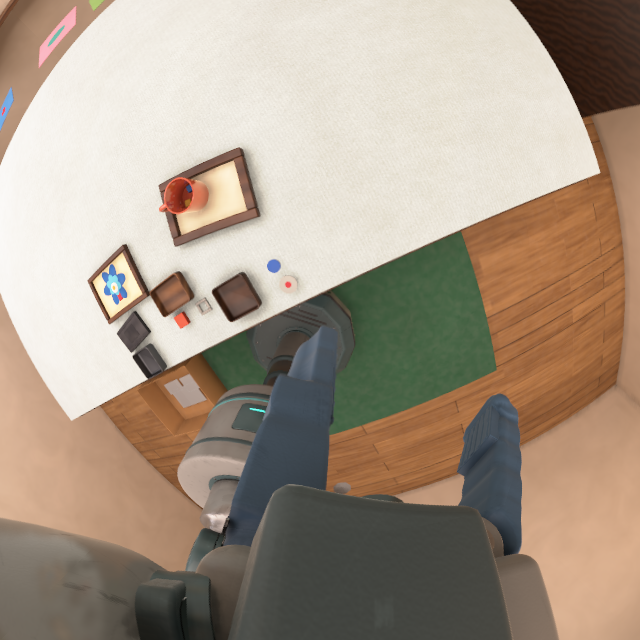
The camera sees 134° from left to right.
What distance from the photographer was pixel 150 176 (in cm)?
51.5

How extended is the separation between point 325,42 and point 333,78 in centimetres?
10.7

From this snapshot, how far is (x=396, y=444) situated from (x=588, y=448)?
65.33 inches

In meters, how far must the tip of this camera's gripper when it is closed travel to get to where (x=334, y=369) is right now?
0.040

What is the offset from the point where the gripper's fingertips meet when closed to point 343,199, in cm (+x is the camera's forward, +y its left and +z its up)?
(36.5, -4.2, 26.3)

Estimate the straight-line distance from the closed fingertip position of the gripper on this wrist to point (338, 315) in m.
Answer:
1.072

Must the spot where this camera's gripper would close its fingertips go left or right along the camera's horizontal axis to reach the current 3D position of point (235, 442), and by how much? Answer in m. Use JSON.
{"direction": "left", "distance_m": 0.176}

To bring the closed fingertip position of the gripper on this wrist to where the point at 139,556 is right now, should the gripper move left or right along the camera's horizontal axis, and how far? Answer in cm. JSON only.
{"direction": "left", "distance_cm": 4.9}

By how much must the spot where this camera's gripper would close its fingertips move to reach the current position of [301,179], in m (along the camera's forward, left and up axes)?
(0.356, 0.043, 0.305)

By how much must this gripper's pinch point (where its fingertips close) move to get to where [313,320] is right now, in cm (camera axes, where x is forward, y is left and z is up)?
(105.7, 3.4, 1.7)

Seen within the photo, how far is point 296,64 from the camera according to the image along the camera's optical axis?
40.0 cm

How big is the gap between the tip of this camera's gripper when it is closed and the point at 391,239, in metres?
0.451

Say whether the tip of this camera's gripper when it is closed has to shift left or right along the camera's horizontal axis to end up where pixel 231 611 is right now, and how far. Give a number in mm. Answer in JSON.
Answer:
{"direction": "left", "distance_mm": 19}

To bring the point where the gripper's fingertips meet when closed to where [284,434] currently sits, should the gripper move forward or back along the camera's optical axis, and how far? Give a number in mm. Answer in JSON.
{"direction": "back", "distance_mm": 82}

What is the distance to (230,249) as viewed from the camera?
0.574m

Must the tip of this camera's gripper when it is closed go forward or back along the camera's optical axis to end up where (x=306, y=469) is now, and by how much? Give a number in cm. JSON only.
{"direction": "back", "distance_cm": 9.0}

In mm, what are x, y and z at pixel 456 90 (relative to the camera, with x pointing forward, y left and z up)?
(387, -294, 494)

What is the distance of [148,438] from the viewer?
80.51 inches

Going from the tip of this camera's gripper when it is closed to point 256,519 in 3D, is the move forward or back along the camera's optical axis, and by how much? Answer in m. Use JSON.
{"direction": "back", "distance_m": 0.104}

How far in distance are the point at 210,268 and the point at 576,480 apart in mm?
2551
